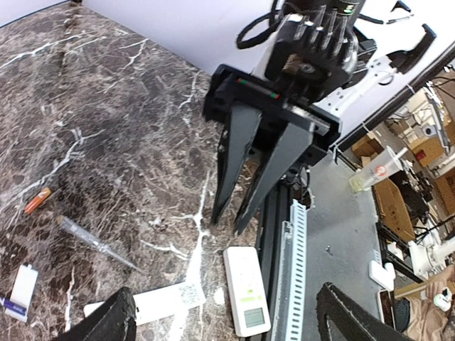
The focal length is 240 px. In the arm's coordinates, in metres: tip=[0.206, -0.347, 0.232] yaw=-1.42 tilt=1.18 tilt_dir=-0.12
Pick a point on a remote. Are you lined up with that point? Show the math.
Remote: at (247, 294)
Going straight down, the gripper lands at: (126, 317)
Offset right in the image ~ 0.163 m
Offset up in the image ~ 0.048 m
Image right, in the arm's axes = (cos(yaw), sin(yaw)) = (cos(-1.42), sin(-1.42)) = (0.150, -0.989)
Image up, in the arm's axes = (-sin(yaw), cos(yaw)) = (0.989, 0.150)
Move = offset right * image right + offset up * image up = 0.163 * (0.150, -0.989) + 0.048 * (0.989, 0.150) = (0.072, -0.154) m
Goal = tip + move = (0.206, -0.347) + (0.072, -0.154) = (0.278, -0.501) m
Distance to move = sqrt(0.072**2 + (-0.154)**2) = 0.170 m
Lined up (within 0.02 m)? 0.170 >= 0.02, so no
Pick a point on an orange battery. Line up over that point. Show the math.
Orange battery: at (45, 193)
Going straight down, the gripper lands at: (126, 317)
Offset right in the image ~ -0.134 m
Offset up in the image ~ 0.122 m
Image right, in the arm's axes = (cos(yaw), sin(yaw)) = (cos(-1.42), sin(-1.42)) = (0.150, -0.989)
Image up, in the arm's axes = (-sin(yaw), cos(yaw)) = (0.989, 0.150)
Move = offset right * image right + offset up * image up = -0.134 * (0.150, -0.989) + 0.122 * (0.989, 0.150) = (0.101, 0.151) m
Goal = tip + move = (0.206, -0.347) + (0.101, 0.151) = (0.307, -0.196) m
Distance to move = sqrt(0.101**2 + 0.151**2) = 0.182 m
Lined up before moving (within 0.02 m)? 0.182 >= 0.02, so no
